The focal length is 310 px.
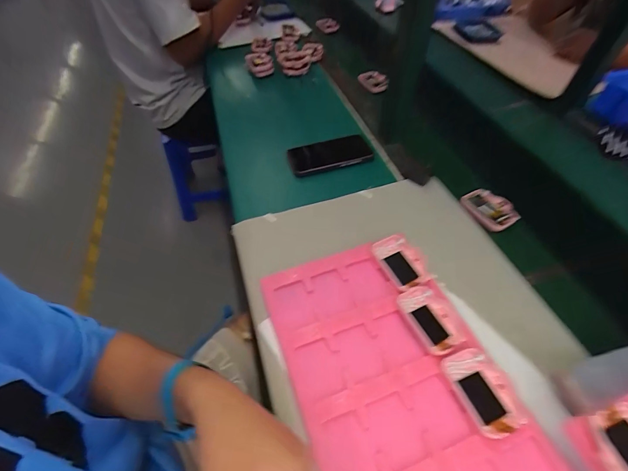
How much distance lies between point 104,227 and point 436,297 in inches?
64.61

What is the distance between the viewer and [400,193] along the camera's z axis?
569mm

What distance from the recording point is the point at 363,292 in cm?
42.6

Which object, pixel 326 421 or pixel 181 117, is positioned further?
pixel 181 117

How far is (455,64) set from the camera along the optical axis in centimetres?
88.3

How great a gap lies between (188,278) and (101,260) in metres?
0.45

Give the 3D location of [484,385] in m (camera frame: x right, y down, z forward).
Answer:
(0.189, 0.166, 0.347)

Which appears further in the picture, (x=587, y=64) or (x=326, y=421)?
(x=587, y=64)

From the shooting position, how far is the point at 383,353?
38.3 centimetres

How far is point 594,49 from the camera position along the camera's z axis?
65.8 cm

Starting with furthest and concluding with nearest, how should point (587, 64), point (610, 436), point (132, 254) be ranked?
point (132, 254)
point (587, 64)
point (610, 436)

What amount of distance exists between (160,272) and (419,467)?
4.794 feet

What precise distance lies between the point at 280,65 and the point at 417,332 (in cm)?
76.8

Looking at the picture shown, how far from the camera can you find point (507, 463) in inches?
11.99

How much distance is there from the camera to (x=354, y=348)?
0.39m

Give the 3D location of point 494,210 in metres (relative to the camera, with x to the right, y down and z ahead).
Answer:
(0.306, -0.042, 0.530)

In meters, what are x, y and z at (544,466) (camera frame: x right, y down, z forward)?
(0.224, 0.225, 0.305)

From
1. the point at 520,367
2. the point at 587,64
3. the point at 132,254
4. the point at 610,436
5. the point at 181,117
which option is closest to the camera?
the point at 610,436

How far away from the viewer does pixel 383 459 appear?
315 millimetres

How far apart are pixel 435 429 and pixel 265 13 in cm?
122.9

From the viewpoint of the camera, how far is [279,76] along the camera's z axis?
831mm

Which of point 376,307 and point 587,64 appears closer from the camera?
point 376,307

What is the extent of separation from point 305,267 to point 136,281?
4.513ft
